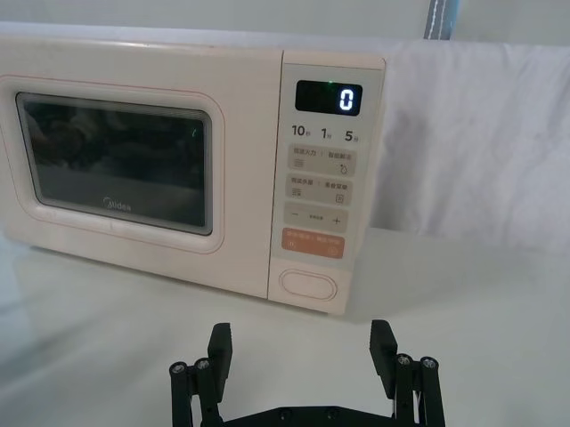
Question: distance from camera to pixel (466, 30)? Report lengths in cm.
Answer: 63.4 cm

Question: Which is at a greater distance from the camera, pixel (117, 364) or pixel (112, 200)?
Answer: pixel (112, 200)

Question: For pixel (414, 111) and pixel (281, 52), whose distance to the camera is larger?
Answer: pixel (414, 111)

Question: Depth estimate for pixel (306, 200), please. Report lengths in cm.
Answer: 31.7 cm

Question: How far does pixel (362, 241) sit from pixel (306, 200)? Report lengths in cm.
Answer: 25.3 cm

